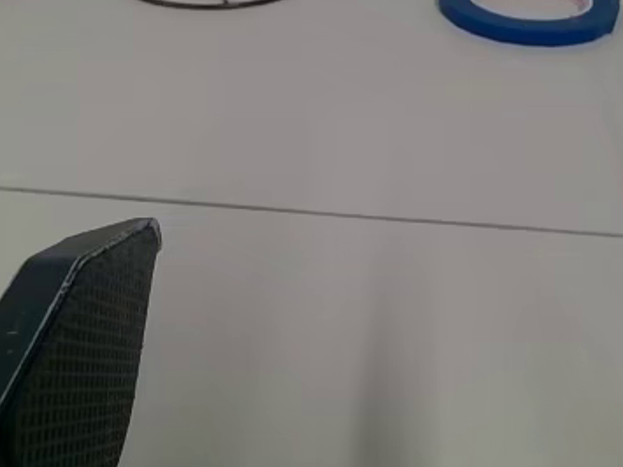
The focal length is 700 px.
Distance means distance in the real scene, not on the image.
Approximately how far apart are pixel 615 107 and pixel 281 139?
6.82 inches

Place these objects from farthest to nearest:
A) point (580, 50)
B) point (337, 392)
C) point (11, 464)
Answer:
point (580, 50) → point (337, 392) → point (11, 464)

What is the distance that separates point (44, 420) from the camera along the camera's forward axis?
6.5 centimetres

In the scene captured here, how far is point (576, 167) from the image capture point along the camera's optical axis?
31.4 centimetres

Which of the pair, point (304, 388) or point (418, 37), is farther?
point (418, 37)

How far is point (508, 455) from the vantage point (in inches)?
7.95

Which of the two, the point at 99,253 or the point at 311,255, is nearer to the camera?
the point at 99,253

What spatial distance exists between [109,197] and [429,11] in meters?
0.265

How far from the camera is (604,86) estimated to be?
0.372 metres

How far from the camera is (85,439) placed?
7.3 centimetres

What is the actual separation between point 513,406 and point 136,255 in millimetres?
157

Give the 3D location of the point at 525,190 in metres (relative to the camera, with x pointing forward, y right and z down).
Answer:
(0.299, 0.092, -0.019)

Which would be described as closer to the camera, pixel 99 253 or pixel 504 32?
pixel 99 253

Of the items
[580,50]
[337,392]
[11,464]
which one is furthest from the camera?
[580,50]

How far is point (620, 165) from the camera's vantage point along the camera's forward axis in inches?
12.35

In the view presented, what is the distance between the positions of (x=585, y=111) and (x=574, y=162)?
0.166 feet

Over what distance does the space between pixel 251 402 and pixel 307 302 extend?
0.046m

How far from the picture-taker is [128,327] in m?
0.088

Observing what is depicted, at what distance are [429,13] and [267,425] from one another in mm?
329

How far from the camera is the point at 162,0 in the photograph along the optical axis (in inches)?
18.23

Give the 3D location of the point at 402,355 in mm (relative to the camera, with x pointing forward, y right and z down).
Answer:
(229, 30, 40)

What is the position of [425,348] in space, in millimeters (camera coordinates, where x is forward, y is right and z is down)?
(232, 38, 38)

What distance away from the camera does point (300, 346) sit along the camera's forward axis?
232mm
